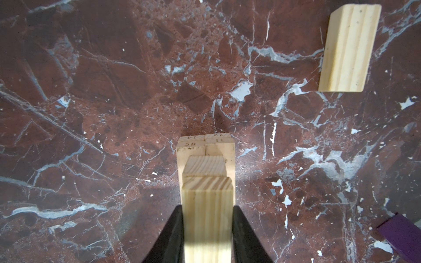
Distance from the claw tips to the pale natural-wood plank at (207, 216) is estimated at 1.7 cm.
